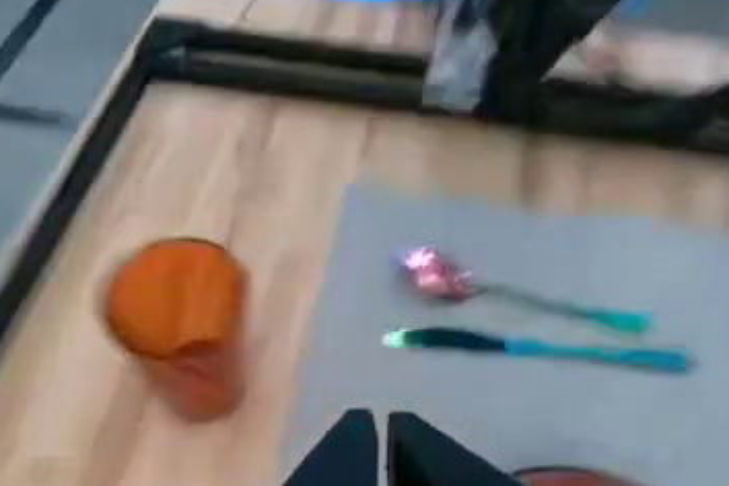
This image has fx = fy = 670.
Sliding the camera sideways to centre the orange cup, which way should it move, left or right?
Left.
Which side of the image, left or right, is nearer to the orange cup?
Left.
